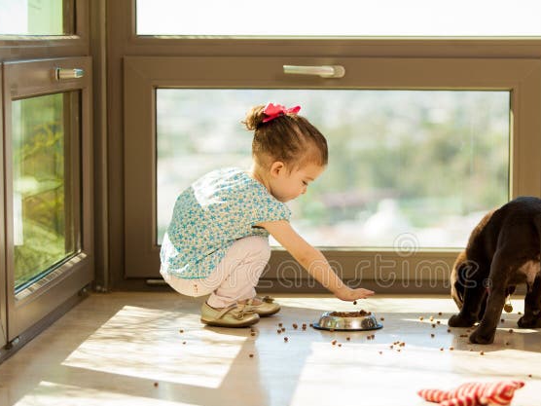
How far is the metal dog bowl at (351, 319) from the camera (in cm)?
333.8
